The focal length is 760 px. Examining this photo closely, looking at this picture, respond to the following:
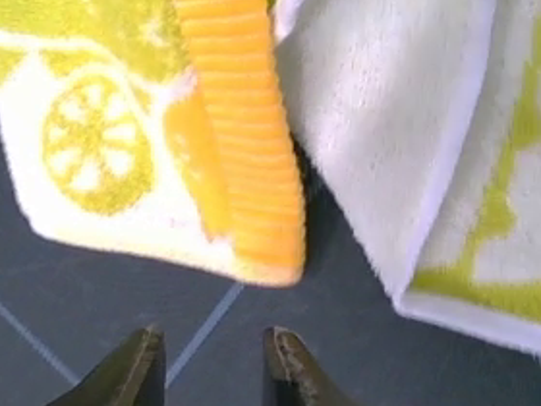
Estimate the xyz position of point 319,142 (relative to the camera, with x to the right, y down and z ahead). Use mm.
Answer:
(11, -14, 174)

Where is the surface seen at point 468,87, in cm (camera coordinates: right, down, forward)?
(3.9, -2.3, 15.6)

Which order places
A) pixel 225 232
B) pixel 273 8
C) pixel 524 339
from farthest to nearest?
pixel 225 232, pixel 524 339, pixel 273 8

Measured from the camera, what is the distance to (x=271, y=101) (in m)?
0.163

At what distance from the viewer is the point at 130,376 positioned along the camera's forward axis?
4.33 inches

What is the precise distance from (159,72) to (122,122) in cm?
3.6

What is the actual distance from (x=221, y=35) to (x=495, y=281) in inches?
3.22

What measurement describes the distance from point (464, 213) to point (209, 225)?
65 millimetres

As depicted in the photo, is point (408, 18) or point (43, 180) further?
point (43, 180)

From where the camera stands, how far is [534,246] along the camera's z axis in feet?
0.551

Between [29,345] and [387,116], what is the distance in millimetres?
147

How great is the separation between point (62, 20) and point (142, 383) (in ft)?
0.401

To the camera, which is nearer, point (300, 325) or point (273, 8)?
point (273, 8)

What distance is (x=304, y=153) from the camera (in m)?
0.191

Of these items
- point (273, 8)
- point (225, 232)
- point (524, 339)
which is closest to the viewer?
point (273, 8)

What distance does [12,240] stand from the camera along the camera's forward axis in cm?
23.8

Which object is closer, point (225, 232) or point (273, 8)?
point (273, 8)

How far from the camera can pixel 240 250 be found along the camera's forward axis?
195mm

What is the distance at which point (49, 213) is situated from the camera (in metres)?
0.214

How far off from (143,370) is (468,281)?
90mm

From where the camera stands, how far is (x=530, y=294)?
0.172 metres

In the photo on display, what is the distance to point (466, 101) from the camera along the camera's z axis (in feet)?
0.516

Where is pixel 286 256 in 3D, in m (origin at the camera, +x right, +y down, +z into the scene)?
(0.004, 0.014, 0.191)
